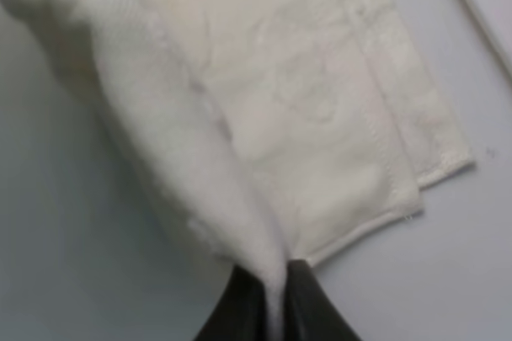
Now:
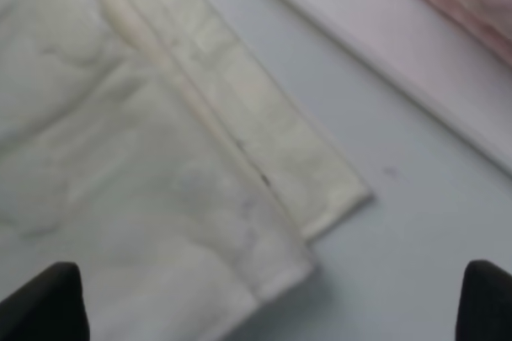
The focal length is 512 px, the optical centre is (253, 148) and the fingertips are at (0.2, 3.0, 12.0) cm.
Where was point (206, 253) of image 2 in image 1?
[330, 161]
